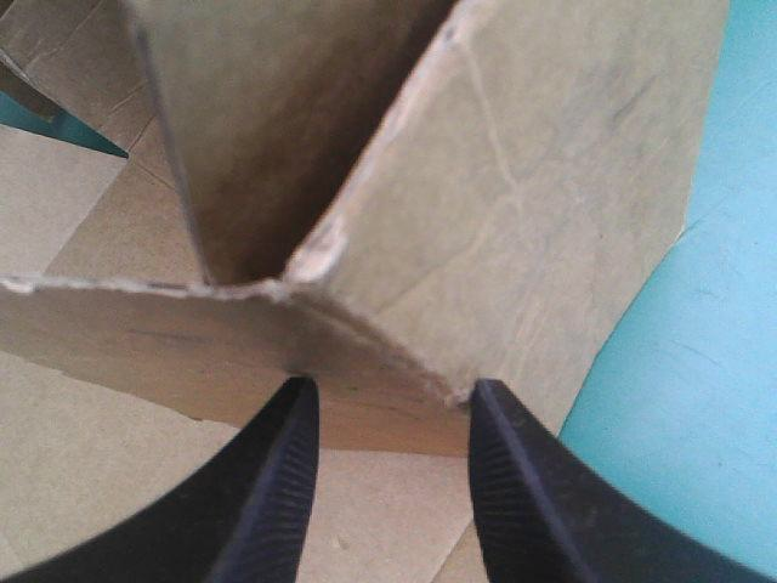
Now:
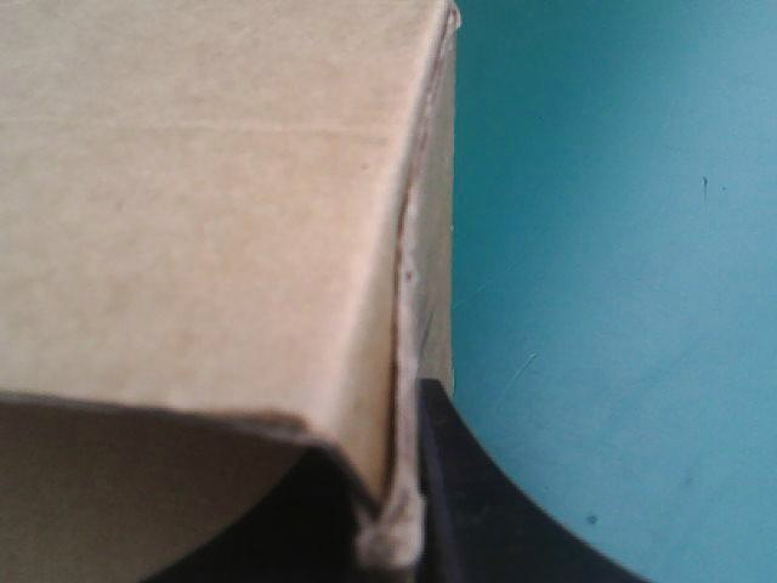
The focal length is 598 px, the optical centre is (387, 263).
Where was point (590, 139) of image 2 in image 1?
out of view
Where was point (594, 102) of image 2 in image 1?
out of view
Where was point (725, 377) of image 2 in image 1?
out of view
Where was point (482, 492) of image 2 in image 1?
on the gripper
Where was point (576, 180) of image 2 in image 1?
out of view
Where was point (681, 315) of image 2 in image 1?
out of view
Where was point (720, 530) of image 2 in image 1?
out of view
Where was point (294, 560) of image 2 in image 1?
on the gripper
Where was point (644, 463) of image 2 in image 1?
out of view
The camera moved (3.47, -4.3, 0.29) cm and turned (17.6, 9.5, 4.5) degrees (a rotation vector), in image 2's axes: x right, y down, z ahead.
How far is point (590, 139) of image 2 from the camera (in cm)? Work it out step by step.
Same point in image 1: out of view, so can't triangulate
Depth ≈ 32.0 cm
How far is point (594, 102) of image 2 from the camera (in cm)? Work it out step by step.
Same point in image 1: out of view, so can't triangulate
Depth ≈ 33.4 cm
